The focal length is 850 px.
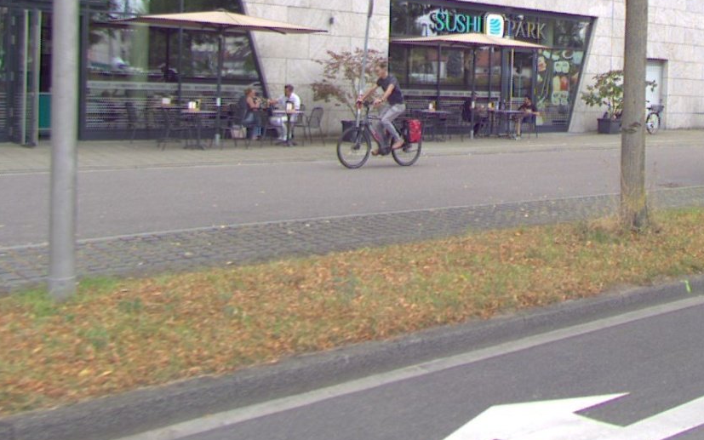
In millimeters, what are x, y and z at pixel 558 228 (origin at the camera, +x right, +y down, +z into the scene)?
(2068, 91, 8349)

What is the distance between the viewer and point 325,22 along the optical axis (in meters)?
20.9

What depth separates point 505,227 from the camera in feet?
27.8

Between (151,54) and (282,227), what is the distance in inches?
576

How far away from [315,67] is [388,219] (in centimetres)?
1150

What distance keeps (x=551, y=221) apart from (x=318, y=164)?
7.16m

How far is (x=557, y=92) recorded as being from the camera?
26.7 metres

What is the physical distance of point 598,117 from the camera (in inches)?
1051

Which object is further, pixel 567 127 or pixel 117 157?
pixel 567 127

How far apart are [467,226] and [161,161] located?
26.0ft

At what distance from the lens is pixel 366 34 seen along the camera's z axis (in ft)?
70.7

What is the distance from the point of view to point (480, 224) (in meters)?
8.98

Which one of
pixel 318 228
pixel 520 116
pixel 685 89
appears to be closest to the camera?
pixel 318 228

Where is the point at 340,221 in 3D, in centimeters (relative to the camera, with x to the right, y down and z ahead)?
(-11, 1, 981)

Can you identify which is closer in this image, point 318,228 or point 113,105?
point 318,228

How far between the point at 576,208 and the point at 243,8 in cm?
1136

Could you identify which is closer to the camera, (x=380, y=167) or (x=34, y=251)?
(x=34, y=251)

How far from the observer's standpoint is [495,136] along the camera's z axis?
22.5m

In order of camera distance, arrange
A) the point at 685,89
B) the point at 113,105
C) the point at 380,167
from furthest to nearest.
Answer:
1. the point at 685,89
2. the point at 113,105
3. the point at 380,167

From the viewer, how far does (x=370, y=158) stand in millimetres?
15380

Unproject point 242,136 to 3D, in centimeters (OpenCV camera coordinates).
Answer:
(-251, -189, 2011)

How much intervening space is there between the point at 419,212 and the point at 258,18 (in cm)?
876

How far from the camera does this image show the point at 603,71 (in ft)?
87.0
